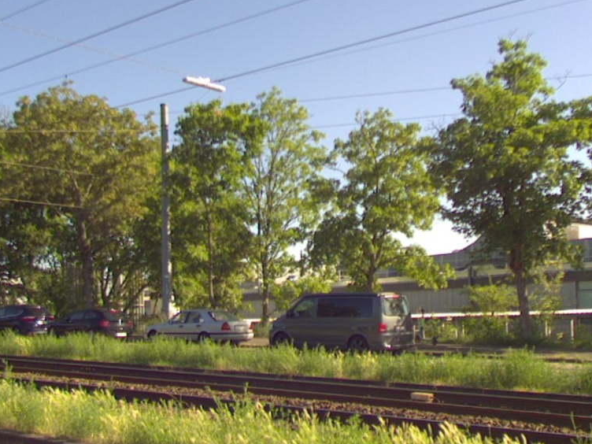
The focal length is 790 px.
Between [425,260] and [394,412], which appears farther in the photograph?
[425,260]

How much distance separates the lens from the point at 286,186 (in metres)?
42.8

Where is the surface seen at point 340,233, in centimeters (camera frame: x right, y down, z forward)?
(191, 52, 3412)

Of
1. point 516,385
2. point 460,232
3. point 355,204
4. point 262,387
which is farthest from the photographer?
point 355,204

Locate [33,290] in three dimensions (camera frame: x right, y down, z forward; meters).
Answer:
(-15.57, 3.94, 45.60)

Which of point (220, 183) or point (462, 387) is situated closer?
point (462, 387)

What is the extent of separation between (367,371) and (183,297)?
3519 cm

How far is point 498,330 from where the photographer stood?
2822 cm

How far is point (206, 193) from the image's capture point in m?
35.2

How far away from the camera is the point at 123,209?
149 feet

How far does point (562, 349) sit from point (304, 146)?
1845cm

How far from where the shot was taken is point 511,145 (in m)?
25.6

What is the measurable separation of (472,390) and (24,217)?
4371 centimetres

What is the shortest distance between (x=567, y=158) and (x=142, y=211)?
26.6 m

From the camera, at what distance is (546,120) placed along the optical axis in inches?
1137

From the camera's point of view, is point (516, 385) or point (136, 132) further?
point (136, 132)

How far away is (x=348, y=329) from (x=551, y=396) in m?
11.6

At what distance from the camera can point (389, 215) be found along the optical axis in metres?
32.5

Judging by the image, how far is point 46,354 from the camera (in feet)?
68.3

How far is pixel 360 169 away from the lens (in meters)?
36.6

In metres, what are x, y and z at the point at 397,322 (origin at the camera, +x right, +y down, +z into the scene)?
(3.00, 2.91, 23.41)

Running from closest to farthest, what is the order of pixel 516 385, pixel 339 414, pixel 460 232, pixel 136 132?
pixel 339 414 → pixel 516 385 → pixel 460 232 → pixel 136 132

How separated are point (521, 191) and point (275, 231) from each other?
18.7 metres
